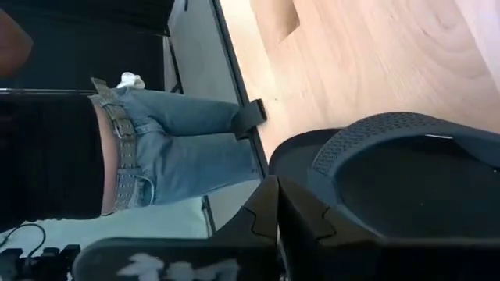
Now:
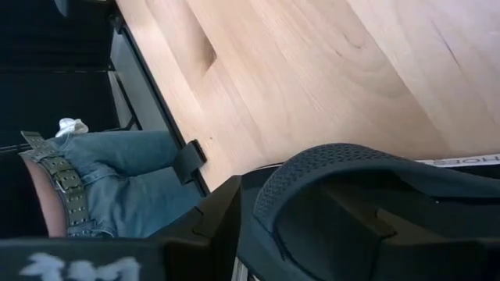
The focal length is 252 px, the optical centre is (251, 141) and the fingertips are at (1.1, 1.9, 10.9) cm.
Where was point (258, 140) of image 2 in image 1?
[323, 105]
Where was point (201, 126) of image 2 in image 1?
[269, 88]
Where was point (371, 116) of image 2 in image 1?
[443, 94]
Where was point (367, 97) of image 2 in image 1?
[444, 75]
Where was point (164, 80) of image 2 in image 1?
[241, 41]
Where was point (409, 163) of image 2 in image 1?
[474, 131]
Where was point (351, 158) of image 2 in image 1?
[418, 124]
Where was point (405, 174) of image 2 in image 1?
[467, 142]
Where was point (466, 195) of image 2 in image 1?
out of view
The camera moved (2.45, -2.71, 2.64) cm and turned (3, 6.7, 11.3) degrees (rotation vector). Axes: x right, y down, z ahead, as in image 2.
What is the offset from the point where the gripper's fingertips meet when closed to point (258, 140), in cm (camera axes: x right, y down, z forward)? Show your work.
Same point in image 1: (323, 105)
Lens distortion: small
Without the rotation = (323, 105) rotated by (-3, -6.7, -11.3) degrees = (285, 109)
Parallax in y = 109 - 140 = -31 px
Pixels from centre = 109 - 141 = -32 px
Depth = (focal length * move down - pixels from centre * move ahead) / parallax = (252 * (-2.71) - (-32) * 2.64) / (-31) = (-682.92 - (-84.48)) / (-31) = -598.44 / (-31) = 19.3 cm
Right of the camera = (x - centre x) * depth / focal length = (258 - 251) * 19.3 / 252 = 0.5 cm
Down from the camera = (y - centre y) * depth / focal length = (140 - 141) * 19.3 / 252 = -0.1 cm
From the fingertips = (right, down, depth) - fingertips = (0.5, -0.1, 19.3) - (1.1, 1.9, 10.9) = (-0.6, -2.0, 8.4) cm
If I closed now, would that point be between the fingertips? no
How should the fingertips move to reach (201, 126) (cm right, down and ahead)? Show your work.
Same point in image 1: (269, 88)
Lens distortion: small
Without the rotation = (269, 88) rotated by (-3, -6.7, -11.3) degrees = (230, 102)
Parallax in x = 230 - 201 = 29 px
Pixels from centre = 230 - 251 = -21 px
Depth = (focal length * move right - pixels from centre * move ahead) / parallax = (252 * 2.45 - (-21) * 2.64) / 29 = (617.4 - (-55.44)) / 29 = 672.84 / 29 = 23.2 cm
Right of the camera = (x - centre x) * depth / focal length = (201 - 251) * 23.2 / 252 = -4.6 cm
Down from the camera = (y - centre y) * depth / focal length = (126 - 141) * 23.2 / 252 = -1.4 cm
From the fingertips = (right, down, depth) - fingertips = (-4.6, -1.4, 23.2) - (1.1, 1.9, 10.9) = (-5.7, -3.3, 12.3) cm
If I closed now, would that point be between the fingertips? no
